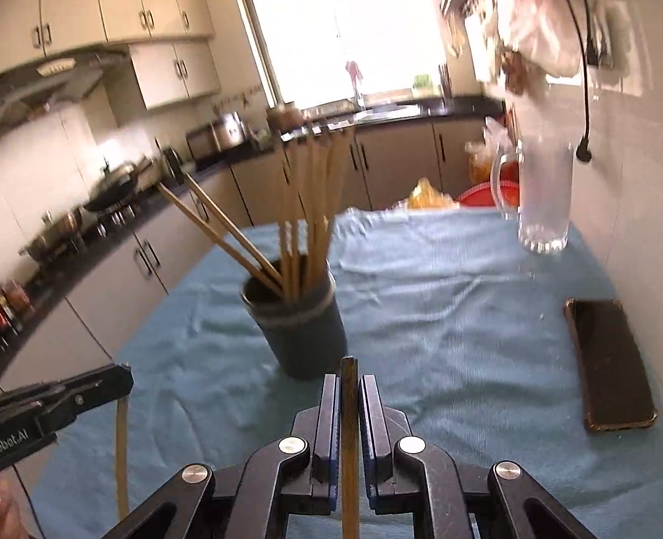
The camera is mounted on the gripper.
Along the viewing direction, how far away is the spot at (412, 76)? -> ~1.65 m
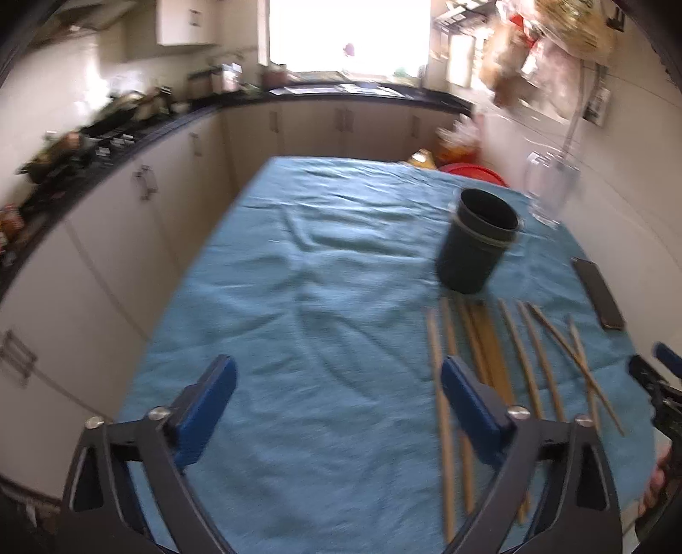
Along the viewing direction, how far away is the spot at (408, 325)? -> ~0.26 m
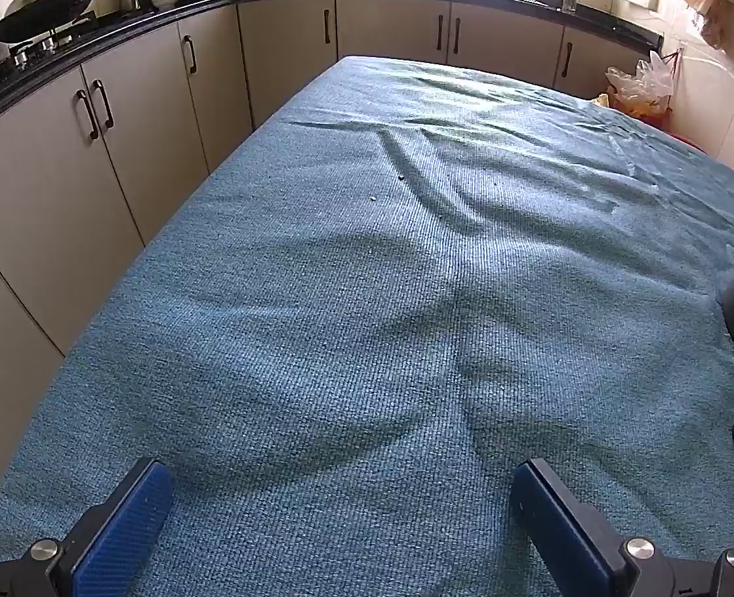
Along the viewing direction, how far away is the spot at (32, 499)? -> ~0.09 m
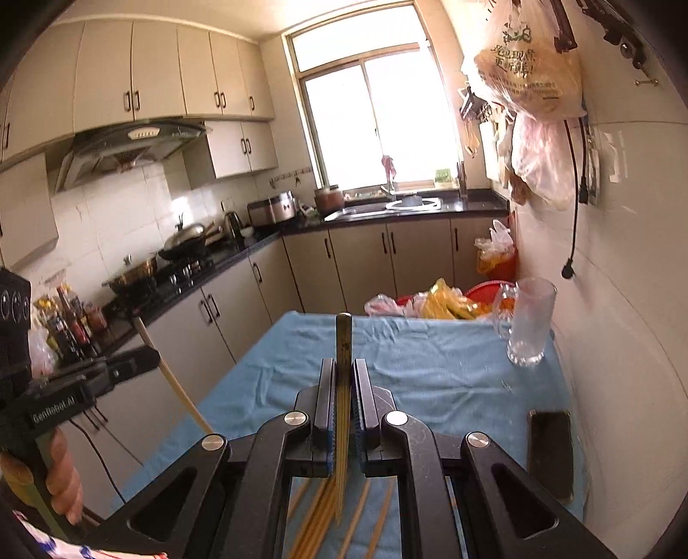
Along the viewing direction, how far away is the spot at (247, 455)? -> ~0.06 m
